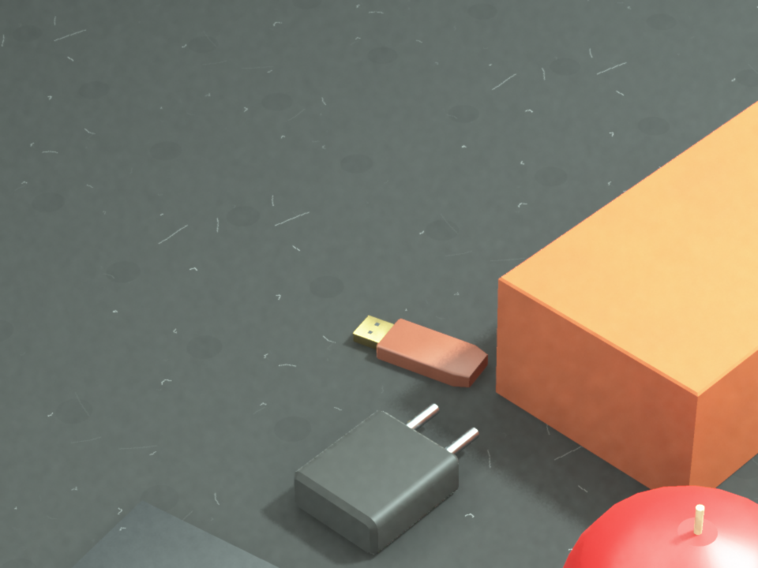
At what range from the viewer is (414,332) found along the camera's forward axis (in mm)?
852

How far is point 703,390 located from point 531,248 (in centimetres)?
16.3

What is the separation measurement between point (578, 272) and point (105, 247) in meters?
0.209

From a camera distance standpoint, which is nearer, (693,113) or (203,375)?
(203,375)

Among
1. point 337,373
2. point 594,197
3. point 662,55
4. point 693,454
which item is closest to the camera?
point 693,454

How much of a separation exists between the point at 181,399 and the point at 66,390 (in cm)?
4.4

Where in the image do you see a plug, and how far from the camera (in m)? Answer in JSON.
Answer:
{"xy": [380, 479], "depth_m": 0.777}

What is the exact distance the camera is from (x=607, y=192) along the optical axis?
3.048 ft

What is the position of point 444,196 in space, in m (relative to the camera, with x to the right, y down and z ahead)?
(0.027, -0.036, 0.929)

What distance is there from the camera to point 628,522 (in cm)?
68.3

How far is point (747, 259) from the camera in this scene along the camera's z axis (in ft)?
2.641

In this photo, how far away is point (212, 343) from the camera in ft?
2.822

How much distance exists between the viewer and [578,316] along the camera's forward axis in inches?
30.81

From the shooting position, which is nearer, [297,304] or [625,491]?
[625,491]

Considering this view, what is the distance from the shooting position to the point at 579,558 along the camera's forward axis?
0.687m

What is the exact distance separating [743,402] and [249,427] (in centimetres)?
17.9

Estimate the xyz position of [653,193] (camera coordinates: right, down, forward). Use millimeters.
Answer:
(102, -33, 836)

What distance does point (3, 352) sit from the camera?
0.859 metres
